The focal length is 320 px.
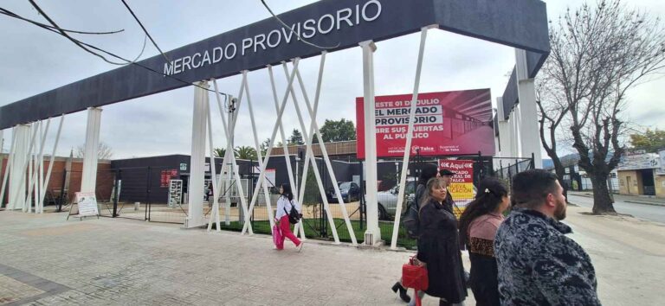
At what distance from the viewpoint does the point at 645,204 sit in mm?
21797

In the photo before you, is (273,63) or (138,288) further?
(273,63)

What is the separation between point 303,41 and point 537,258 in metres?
6.76

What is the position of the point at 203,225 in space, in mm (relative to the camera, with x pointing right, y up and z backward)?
(-4236, -2382, -10469)

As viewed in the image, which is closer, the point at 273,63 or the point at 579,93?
the point at 273,63

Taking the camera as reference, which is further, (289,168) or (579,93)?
(579,93)

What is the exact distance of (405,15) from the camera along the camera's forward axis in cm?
672

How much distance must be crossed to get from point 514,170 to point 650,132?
31.4 meters

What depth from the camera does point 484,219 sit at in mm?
2545

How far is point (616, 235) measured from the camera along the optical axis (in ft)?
29.3

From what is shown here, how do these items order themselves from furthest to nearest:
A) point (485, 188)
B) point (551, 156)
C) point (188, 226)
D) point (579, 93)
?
point (551, 156) → point (579, 93) → point (188, 226) → point (485, 188)

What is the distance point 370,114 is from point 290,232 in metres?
3.12

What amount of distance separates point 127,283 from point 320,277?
299 centimetres

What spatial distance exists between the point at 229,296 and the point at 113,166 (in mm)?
27996

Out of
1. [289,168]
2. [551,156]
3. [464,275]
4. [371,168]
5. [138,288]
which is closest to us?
[464,275]

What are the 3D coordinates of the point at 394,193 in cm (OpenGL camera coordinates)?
(226, -147, -1159)

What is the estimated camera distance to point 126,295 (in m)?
4.41

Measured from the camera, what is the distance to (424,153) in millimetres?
15477

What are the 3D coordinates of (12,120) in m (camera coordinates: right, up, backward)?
(-16.94, 1.72, -16.83)

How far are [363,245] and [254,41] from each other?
6223 millimetres

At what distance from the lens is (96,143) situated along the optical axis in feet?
46.2

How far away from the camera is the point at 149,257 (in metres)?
6.52

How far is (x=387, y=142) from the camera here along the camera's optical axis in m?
15.6
